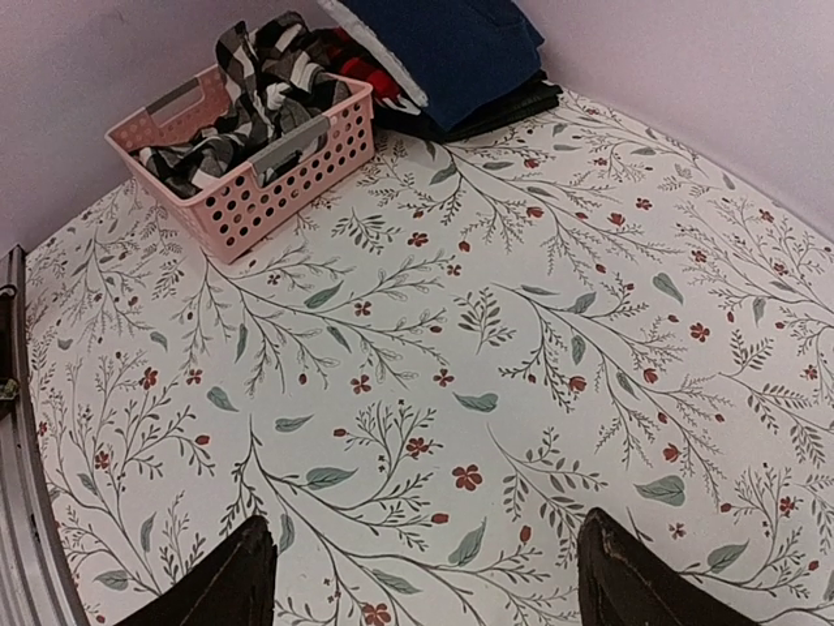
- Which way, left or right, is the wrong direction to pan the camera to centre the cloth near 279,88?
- Right.
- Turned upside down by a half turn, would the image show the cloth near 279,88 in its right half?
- Yes.
